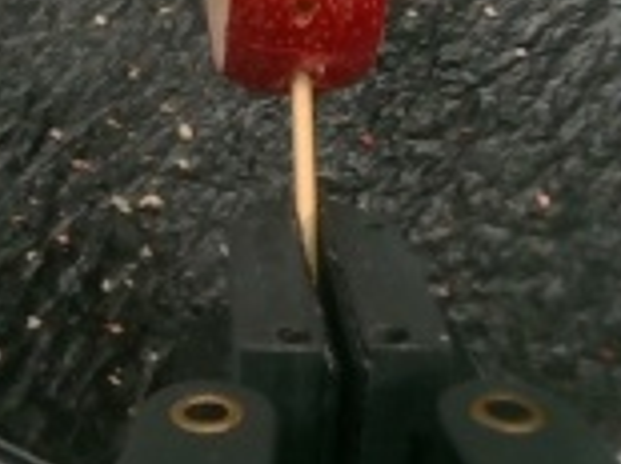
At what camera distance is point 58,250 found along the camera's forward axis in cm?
15.6

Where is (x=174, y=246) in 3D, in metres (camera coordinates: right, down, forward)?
(-0.027, 0.003, 0.166)

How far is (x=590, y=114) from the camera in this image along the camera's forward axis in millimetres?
207

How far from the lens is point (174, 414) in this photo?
0.228ft

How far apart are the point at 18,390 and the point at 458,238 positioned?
9.5cm

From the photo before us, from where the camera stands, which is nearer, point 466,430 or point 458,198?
point 466,430

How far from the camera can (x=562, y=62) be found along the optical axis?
0.215m

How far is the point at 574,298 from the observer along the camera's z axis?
0.178 meters

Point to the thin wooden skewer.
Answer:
[298,154]

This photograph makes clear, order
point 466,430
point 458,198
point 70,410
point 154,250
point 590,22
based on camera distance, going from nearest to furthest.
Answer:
point 466,430, point 70,410, point 154,250, point 458,198, point 590,22

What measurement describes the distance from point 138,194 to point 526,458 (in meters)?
0.117

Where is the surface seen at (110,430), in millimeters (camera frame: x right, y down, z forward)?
(-32, 31, 135)

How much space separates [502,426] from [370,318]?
1.6 cm

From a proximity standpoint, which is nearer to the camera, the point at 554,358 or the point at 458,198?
the point at 554,358

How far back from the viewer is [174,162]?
0.578 ft

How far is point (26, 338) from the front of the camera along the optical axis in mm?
141

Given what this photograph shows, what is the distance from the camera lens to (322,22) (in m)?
0.099
